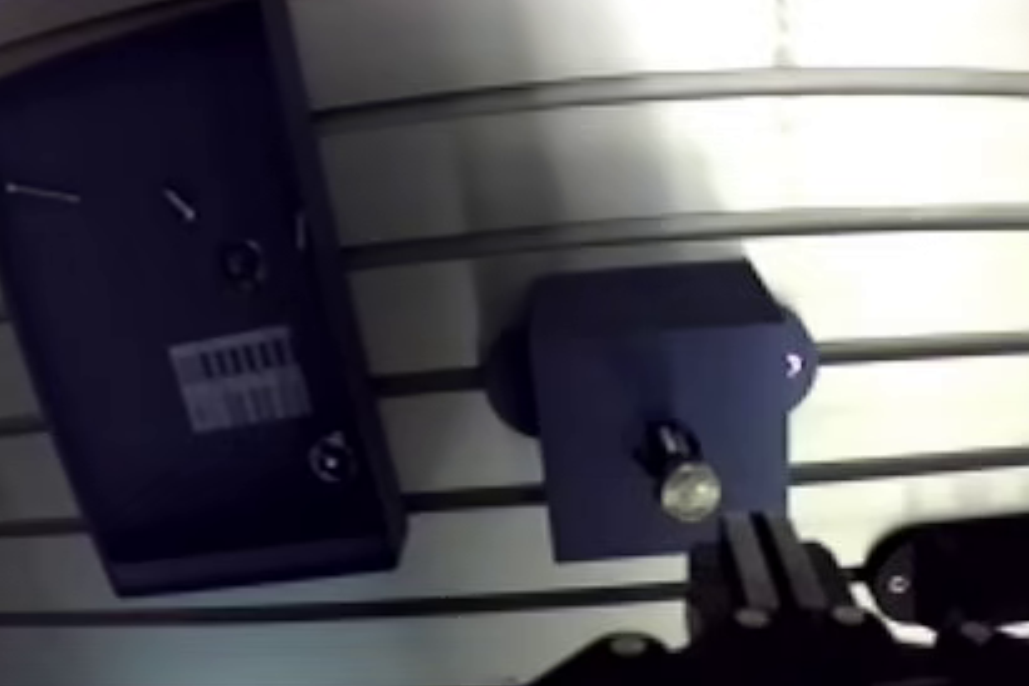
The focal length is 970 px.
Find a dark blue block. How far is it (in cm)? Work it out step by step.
Pixel: (652, 339)
Edges: (540, 420), (789, 399)
Size in the image = sqrt((789 - 540)^2 + (420 - 399)^2) = 250 px
Real size ≈ 7.3 cm
Distance = focal length * real size / size in the image = 970 * 7.3 / 250 = 28.3 cm
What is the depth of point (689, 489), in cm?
26.0
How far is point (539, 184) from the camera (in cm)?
31.6
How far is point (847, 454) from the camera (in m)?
0.363
